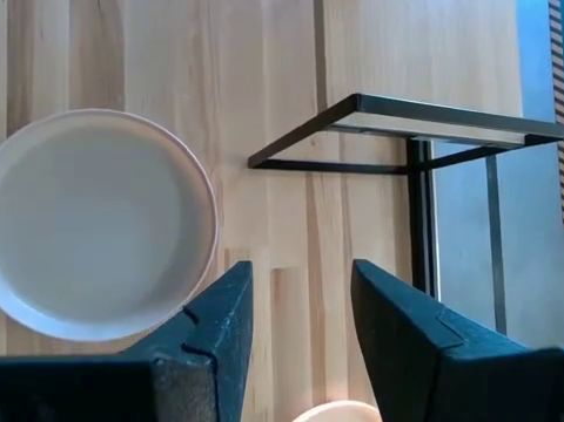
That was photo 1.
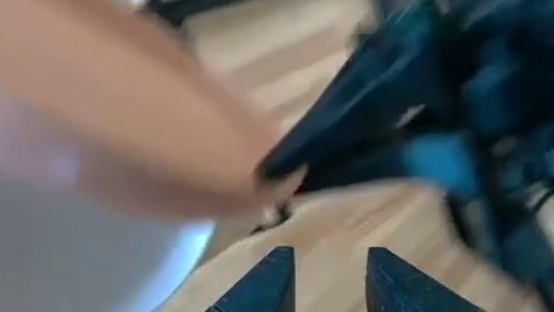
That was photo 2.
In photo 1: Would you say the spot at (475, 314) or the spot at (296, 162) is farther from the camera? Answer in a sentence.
Comparing how far the spot at (475, 314) and the spot at (296, 162) are from the camera, the farther is the spot at (475, 314).
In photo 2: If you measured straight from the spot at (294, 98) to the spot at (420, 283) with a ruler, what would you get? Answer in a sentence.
The spot at (294, 98) and the spot at (420, 283) are 487 millimetres apart.
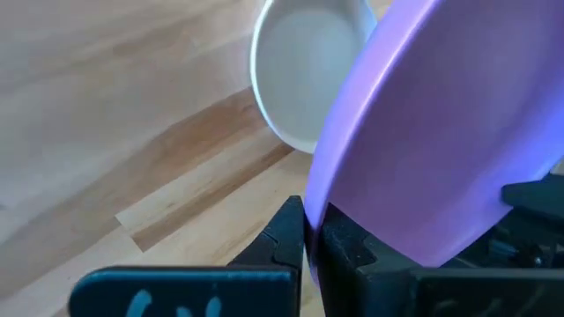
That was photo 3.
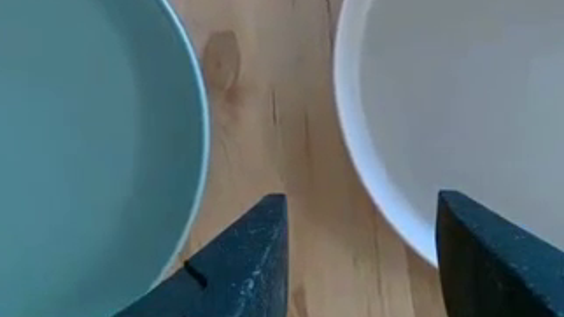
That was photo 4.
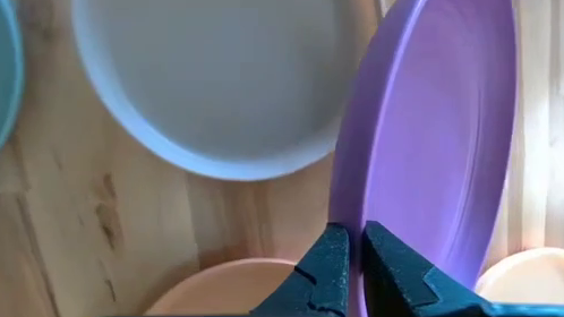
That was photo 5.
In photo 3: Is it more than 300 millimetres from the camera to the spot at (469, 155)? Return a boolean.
false
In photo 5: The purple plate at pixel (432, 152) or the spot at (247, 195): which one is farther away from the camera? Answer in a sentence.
Comparing how far the purple plate at pixel (432, 152) and the spot at (247, 195) are from the camera, the farther is the spot at (247, 195).
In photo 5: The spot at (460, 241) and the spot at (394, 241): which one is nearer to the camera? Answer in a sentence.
Comparing the spot at (460, 241) and the spot at (394, 241), the smaller distance from the camera belongs to the spot at (394, 241).
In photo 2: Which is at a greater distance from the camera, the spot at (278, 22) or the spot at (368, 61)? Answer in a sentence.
Between the spot at (278, 22) and the spot at (368, 61), the greater distance from the camera belongs to the spot at (278, 22).
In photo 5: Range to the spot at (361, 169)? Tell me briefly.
The spot at (361, 169) sits 97 millimetres from the camera.
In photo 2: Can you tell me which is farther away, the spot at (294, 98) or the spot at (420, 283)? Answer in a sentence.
Depth comparison of the spot at (294, 98) and the spot at (420, 283): the farther is the spot at (294, 98).
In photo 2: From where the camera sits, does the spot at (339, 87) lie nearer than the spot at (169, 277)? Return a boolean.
true
